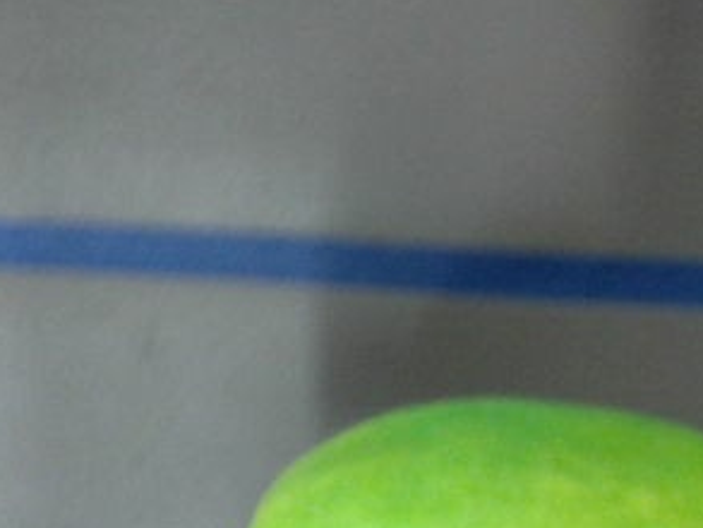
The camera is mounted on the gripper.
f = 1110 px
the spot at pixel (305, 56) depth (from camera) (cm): 22.5
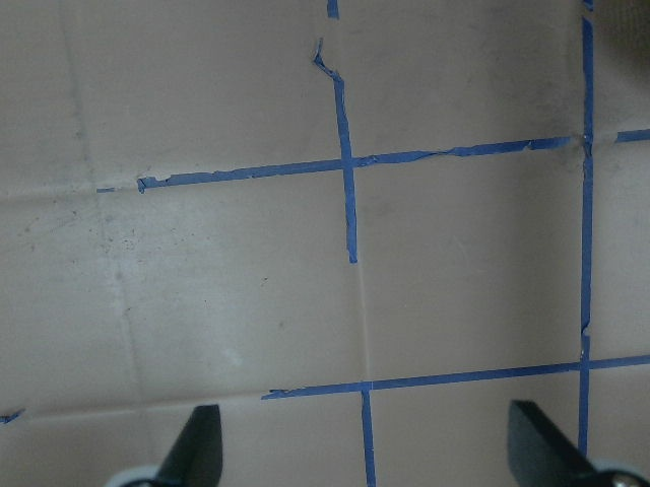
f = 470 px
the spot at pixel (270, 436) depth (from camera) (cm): 52.0
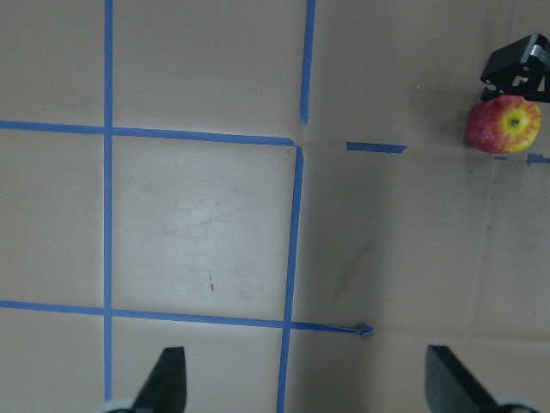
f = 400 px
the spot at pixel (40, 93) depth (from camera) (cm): 48.8
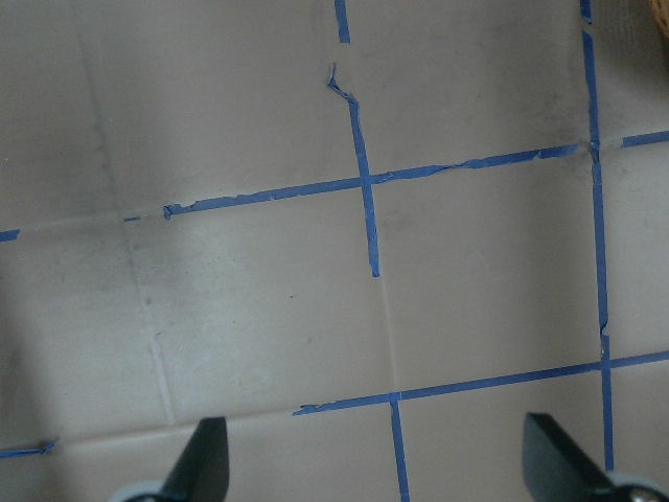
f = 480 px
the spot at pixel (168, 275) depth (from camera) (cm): 50.3
